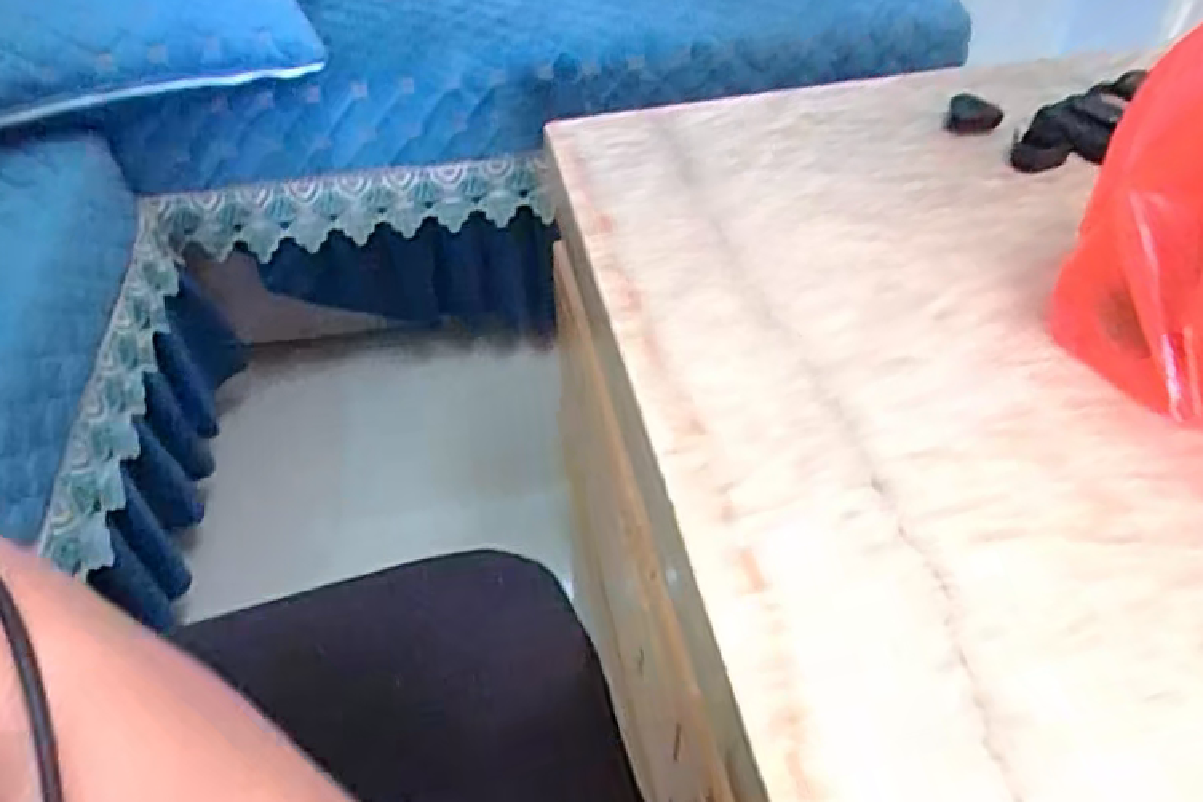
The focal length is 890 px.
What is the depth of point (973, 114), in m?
0.67
